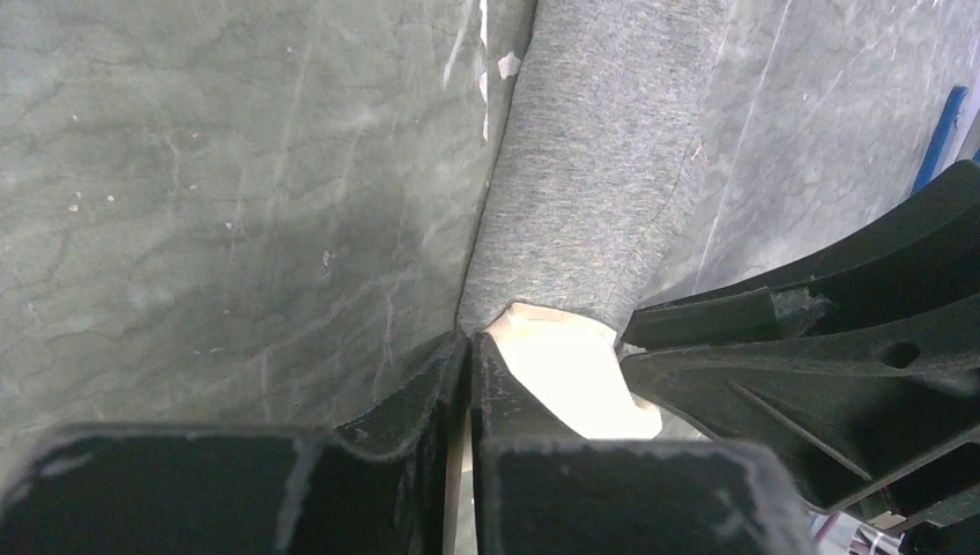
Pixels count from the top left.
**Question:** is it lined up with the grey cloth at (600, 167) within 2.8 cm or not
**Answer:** no

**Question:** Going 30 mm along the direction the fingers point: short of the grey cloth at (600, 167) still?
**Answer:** yes

